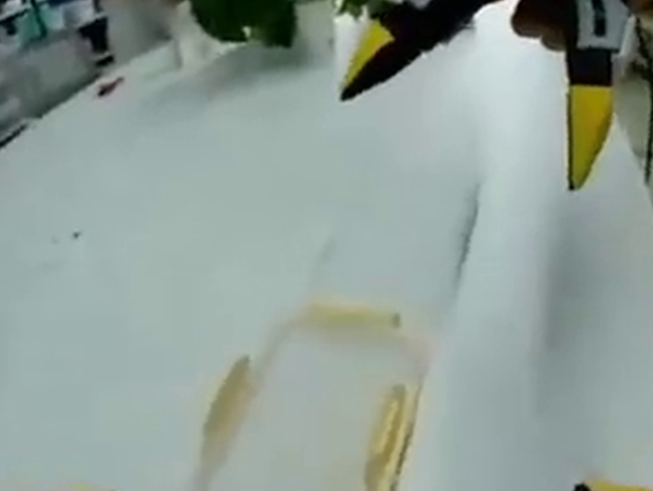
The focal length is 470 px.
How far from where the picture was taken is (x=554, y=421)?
23.5 centimetres

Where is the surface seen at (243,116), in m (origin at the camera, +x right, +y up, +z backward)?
(-0.122, 0.188, -0.662)

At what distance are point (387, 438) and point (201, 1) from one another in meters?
0.778

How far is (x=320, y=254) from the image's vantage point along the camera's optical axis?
386 mm

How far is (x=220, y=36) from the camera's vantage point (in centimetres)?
85.1

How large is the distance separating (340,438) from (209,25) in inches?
28.68

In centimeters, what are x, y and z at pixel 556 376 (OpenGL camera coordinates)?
(14.1, -7.9, -25.8)

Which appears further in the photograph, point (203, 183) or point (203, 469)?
point (203, 183)

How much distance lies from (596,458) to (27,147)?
3.393ft

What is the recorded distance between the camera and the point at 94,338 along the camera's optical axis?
0.351 m

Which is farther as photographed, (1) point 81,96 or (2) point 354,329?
(1) point 81,96

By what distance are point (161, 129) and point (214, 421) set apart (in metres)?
0.555

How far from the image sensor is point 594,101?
18.4 centimetres

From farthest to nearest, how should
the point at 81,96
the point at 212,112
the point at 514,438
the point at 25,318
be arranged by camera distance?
the point at 81,96 > the point at 212,112 > the point at 25,318 > the point at 514,438

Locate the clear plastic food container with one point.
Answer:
(303, 454)

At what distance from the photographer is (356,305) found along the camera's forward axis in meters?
0.335

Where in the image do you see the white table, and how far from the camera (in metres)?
(98, 276), 0.417 metres

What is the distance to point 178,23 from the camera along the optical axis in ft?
3.158

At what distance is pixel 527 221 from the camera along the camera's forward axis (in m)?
0.377
